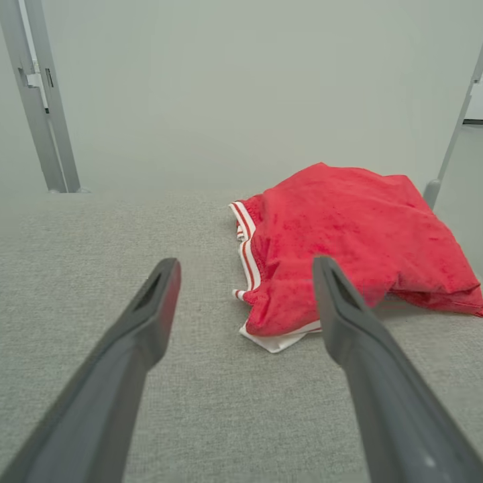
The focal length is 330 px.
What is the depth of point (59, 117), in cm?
71.5
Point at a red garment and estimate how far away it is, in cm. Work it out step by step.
Position in the image: (349, 213)
Endpoints: (240, 255), (451, 235)
Span in the image = sqrt((451 - 240)^2 + (255 - 235)^2) = 212 px
True span ≈ 19.8 cm
Distance = focal length * true span / span in the image = 330 * 19.8 / 212 = 30.8 cm
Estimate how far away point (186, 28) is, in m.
0.660
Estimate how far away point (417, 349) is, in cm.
25.1
